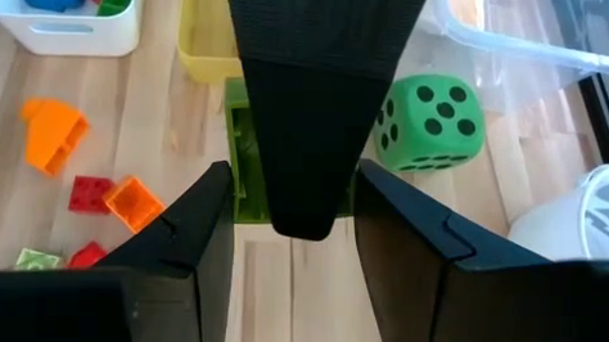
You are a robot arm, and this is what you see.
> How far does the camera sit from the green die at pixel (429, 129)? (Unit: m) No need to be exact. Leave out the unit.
0.37
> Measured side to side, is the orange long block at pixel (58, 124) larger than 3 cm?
yes
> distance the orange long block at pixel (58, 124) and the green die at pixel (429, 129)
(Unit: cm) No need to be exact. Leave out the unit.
34
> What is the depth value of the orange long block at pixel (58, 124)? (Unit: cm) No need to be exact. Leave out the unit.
39
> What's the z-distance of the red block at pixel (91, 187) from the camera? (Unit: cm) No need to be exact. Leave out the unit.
38
